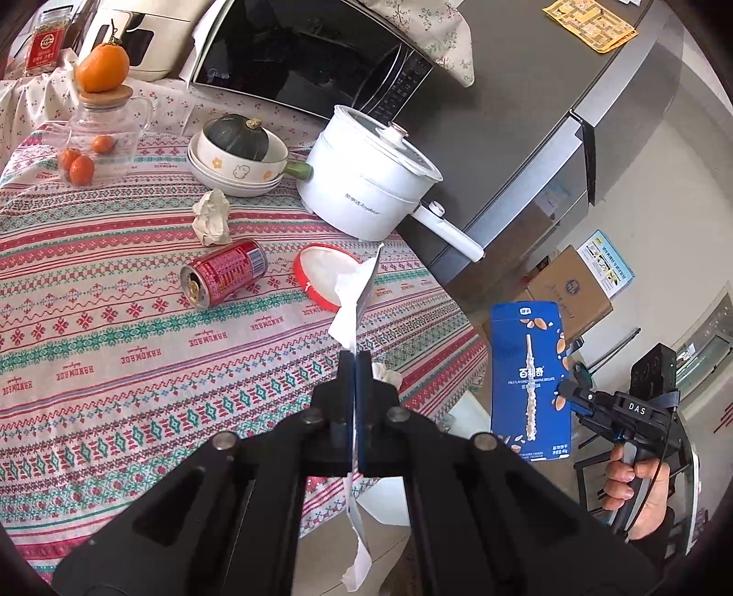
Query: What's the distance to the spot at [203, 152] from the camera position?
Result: 33.0 cm
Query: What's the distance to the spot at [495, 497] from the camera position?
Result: 4.6 cm
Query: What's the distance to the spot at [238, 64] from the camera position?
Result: 33.5 cm
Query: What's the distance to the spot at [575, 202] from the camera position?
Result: 71.9 cm
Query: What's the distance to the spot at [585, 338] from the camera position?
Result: 200.8 cm
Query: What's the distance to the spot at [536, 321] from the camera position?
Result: 27.3 cm
